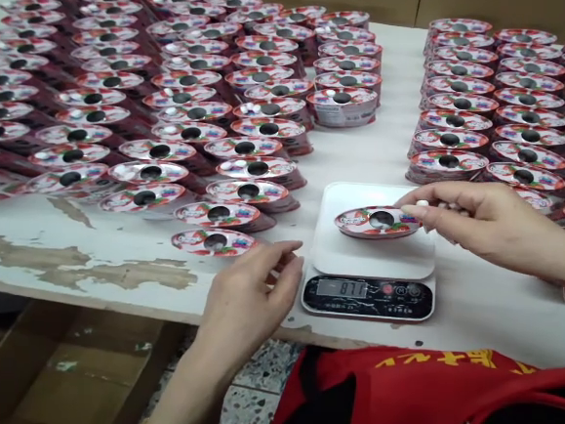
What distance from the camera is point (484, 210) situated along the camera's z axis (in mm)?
176

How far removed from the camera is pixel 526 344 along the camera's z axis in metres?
0.30

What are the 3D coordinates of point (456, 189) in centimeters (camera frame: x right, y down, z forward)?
(12.1, -2.0, 19.0)

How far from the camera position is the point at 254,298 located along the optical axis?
10.55 inches

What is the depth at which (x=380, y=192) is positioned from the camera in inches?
14.11

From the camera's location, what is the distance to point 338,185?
0.37m

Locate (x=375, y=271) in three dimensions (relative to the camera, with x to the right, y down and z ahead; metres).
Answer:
(0.103, 0.087, 0.328)

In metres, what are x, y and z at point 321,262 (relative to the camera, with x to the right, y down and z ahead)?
(0.047, 0.074, 0.349)

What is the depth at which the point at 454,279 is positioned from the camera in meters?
0.33

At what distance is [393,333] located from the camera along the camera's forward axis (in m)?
0.34

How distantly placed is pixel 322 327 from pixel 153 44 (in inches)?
22.89

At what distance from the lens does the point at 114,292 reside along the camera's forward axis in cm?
44.4

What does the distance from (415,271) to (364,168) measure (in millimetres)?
191

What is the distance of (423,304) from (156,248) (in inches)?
13.14

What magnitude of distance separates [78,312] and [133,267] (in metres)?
0.92

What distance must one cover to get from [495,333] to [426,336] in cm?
8.1

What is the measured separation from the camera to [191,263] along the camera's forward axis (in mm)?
428

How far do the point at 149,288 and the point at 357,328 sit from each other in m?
0.25
